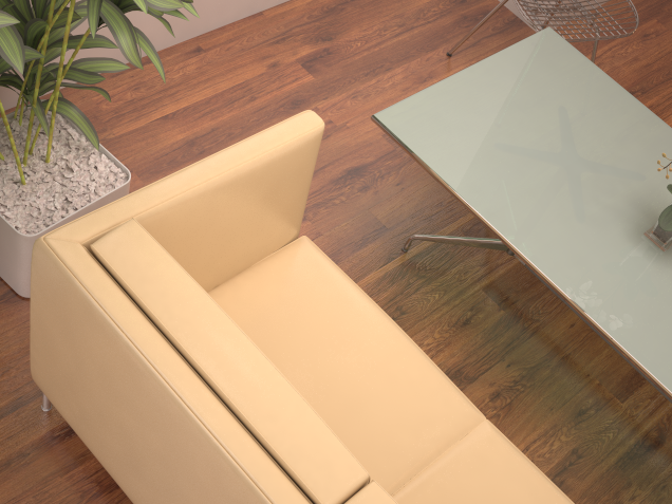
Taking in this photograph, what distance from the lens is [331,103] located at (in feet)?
12.6

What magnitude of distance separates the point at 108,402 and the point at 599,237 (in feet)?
5.17

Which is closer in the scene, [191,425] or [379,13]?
[191,425]

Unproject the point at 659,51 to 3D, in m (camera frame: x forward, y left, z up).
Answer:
(4.70, -1.53, 0.93)

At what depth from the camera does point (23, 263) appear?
2.74 meters

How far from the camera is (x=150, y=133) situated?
346 cm

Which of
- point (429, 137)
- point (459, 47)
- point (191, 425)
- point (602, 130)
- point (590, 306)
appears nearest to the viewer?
point (191, 425)

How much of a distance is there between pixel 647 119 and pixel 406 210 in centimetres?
88

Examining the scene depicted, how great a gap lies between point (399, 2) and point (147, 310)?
278cm

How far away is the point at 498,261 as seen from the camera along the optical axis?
353cm

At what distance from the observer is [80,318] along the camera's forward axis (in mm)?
2060

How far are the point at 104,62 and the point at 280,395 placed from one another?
4.68 ft

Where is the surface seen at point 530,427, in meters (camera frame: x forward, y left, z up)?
(3.09, -0.65, -0.58)

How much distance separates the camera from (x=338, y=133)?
147 inches

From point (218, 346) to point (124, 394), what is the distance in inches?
11.2

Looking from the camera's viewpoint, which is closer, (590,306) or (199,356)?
(199,356)

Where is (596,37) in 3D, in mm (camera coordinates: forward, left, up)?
(3755, -982, 800)

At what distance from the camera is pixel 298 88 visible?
3.84m

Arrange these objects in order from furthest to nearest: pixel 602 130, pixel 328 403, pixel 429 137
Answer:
pixel 602 130, pixel 429 137, pixel 328 403

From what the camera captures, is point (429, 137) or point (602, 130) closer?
point (429, 137)

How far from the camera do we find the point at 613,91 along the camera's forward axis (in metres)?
3.39

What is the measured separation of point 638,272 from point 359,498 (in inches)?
55.3

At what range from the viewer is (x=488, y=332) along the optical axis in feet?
10.8
